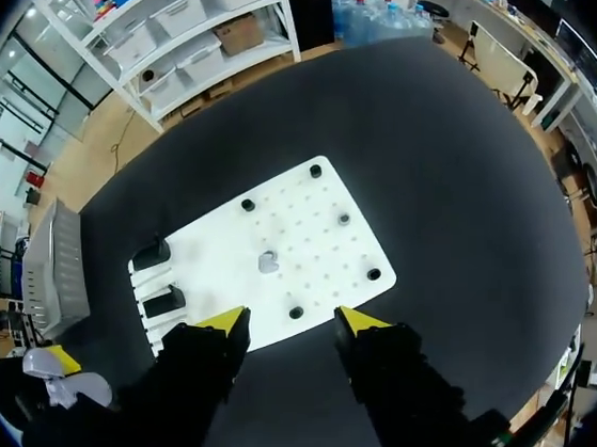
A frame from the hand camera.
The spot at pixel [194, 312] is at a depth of 21.7cm.
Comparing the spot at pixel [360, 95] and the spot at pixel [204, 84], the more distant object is the spot at pixel [204, 84].
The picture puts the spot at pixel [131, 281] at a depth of 23.8cm.
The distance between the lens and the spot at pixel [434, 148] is 23.5cm.
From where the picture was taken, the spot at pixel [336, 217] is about 22.4cm away.
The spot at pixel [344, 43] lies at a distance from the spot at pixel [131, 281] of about 201.0cm.
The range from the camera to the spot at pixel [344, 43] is 137.3cm.
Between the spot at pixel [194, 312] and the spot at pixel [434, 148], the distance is 34.2cm.
